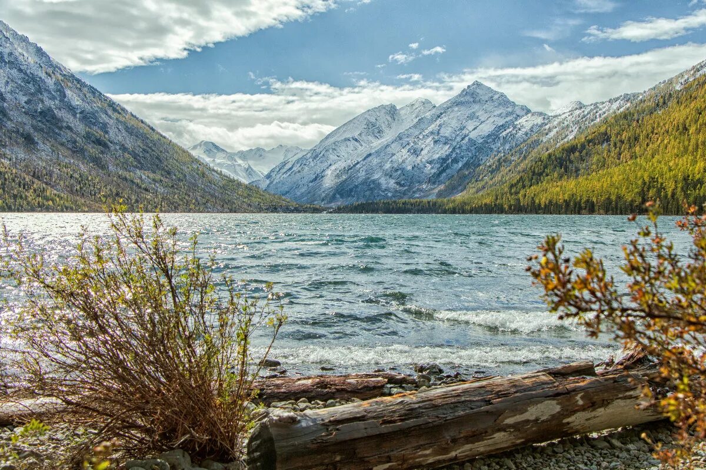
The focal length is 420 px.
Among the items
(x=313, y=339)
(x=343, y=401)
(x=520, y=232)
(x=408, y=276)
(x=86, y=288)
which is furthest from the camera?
(x=520, y=232)

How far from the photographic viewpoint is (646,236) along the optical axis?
2904 mm

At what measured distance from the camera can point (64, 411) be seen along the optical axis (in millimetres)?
6062

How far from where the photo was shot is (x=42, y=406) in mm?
5988

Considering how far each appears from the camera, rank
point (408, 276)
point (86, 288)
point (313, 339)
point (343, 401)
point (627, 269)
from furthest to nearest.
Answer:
point (408, 276)
point (313, 339)
point (343, 401)
point (86, 288)
point (627, 269)

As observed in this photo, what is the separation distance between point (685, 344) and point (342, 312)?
1680 centimetres

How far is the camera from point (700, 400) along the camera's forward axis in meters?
3.29

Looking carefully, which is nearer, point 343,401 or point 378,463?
point 378,463

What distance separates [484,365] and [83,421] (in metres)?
10.8

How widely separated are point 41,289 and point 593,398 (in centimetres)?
879

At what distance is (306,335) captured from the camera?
54.3 feet

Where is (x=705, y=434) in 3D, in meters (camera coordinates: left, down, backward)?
(-2.47, 1.40, -2.98)

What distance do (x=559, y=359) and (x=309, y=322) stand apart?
9619mm

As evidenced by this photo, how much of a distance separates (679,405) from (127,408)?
240 inches

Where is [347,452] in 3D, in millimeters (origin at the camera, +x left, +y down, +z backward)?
(66, 2881, -5609)

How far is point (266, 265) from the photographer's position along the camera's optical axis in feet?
111

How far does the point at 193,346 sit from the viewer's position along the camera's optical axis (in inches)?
238

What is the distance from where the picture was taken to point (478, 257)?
126ft

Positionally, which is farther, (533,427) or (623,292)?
(623,292)

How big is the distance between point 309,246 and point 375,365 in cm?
3682

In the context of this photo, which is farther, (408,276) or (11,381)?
(408,276)

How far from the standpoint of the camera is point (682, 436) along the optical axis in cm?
288

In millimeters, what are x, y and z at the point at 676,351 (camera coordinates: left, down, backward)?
(-2377, 857, -3115)
